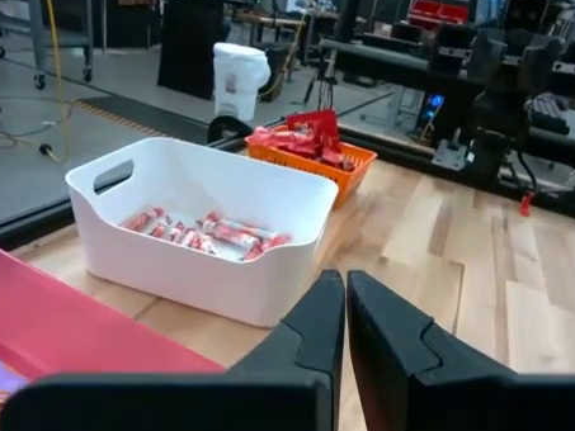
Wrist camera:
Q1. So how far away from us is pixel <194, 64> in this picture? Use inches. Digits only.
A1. 168.4

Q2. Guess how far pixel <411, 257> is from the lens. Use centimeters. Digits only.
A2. 44.5

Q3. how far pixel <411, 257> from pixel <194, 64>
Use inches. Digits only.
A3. 169.1

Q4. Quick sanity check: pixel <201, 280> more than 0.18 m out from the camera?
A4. Yes.

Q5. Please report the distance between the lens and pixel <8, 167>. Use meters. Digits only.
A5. 2.389

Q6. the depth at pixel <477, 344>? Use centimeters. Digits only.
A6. 33.5

